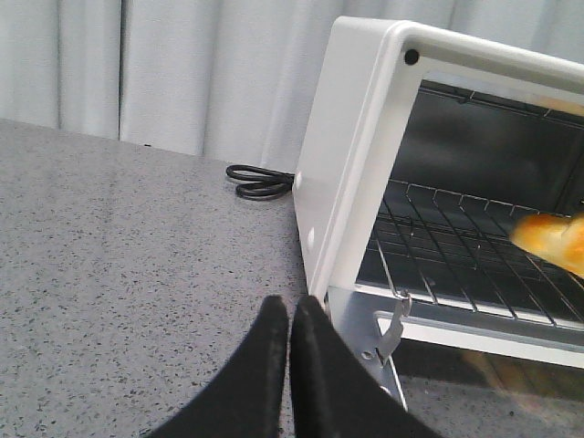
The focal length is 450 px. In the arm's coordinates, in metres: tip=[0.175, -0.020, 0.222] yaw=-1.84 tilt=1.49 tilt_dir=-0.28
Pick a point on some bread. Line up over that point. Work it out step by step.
Bread: at (552, 237)
Where the gripper would land: below the image
Error right in the image ≈ 0.182 m
Error up in the image ≈ 0.167 m
Image right, in the arm's axes = (cos(yaw), sin(yaw)) = (cos(-1.84), sin(-1.84)) = (-0.266, -0.964)
Image up, in the arm's axes = (-sin(yaw), cos(yaw)) = (0.964, -0.266)
Move = error right × image right + error up × image up = 0.182 × (-0.266, -0.964) + 0.167 × (0.964, -0.266) = (0.113, -0.220) m
Goal = tip + move = (0.175, -0.020) + (0.113, -0.220) = (0.288, -0.240) m
Distance to move = √(0.113² + (-0.220)²) = 0.247 m
Lined up before the move (within 0.02 m)? 0.247 ≥ 0.02, so no
